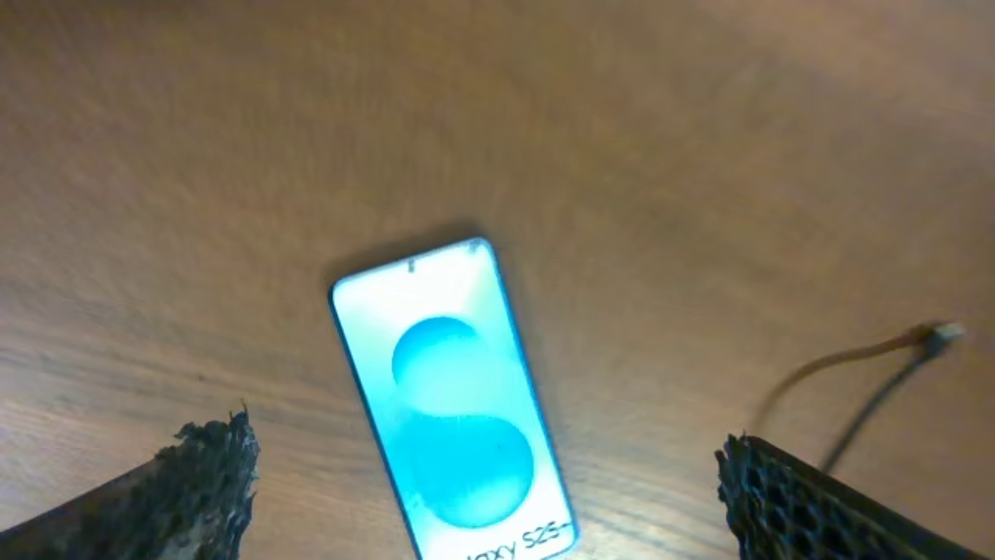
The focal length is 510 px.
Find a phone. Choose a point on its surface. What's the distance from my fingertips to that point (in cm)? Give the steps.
Where the fingertips would meet: pixel (493, 459), depth ≈ 9.5 cm
Phone: pixel (420, 310), depth ≈ 22.2 cm
Ahead = object depth - fingertip depth = 22.2 - 9.5 = 12.7 cm
Right of the fingertips ≈ -3.3 cm
Down from the fingertips ≈ -2.1 cm
Total distance = sqrt(ahead^2 + right^2 + down^2) = sqrt(12.7^2 + (-3.3)^2 + (-2.1)^2) = 13.3 cm
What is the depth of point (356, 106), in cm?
22.0
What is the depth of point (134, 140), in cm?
20.3
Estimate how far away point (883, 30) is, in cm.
27.2
